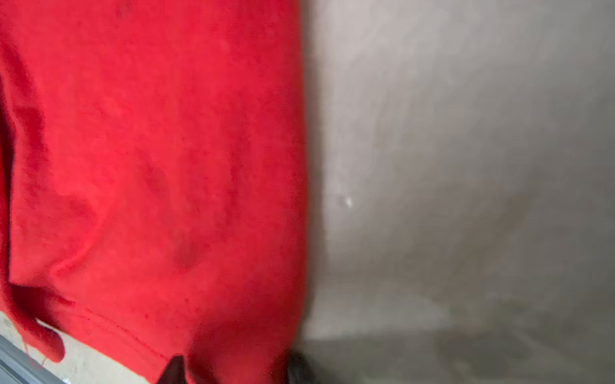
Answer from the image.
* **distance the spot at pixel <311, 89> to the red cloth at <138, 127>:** 2 inches
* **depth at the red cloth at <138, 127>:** 3 inches
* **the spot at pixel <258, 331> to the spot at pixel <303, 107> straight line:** 2 inches
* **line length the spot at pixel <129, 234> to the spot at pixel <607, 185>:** 4 inches
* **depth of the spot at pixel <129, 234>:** 4 inches
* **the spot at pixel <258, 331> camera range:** 4 inches
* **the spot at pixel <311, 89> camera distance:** 3 inches
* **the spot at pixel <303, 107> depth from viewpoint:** 3 inches
